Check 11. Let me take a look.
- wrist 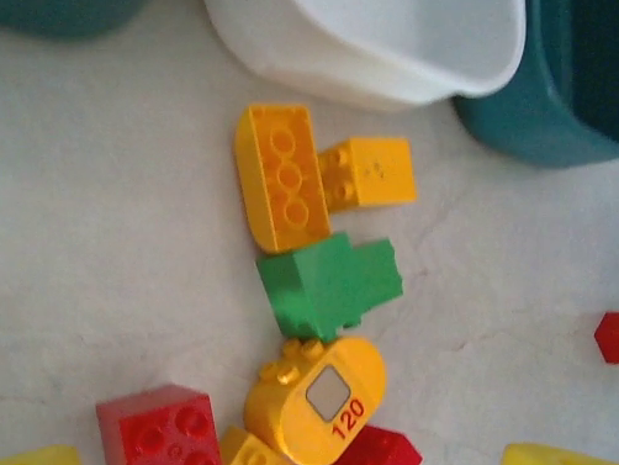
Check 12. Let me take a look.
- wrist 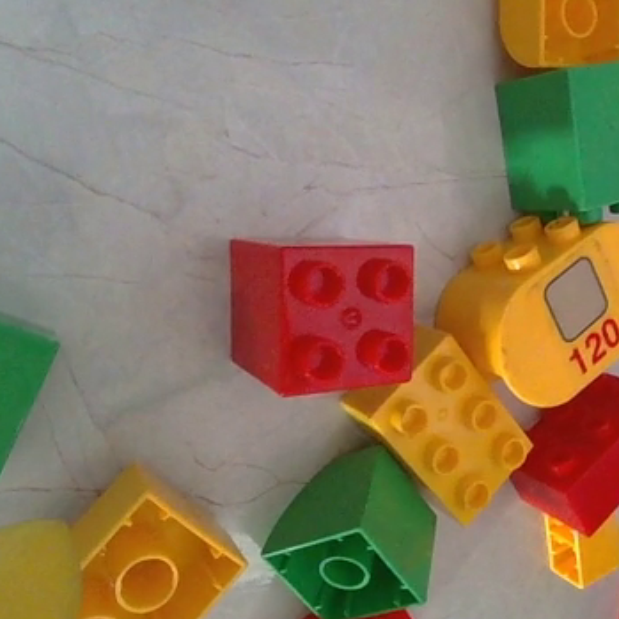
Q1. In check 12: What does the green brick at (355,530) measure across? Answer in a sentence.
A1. The true width of the green brick at (355,530) is 1.6 inches.

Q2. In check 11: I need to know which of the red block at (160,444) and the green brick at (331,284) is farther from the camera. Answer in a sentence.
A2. Out of the red block at (160,444) and the green brick at (331,284), the one further from the camera is the green brick.

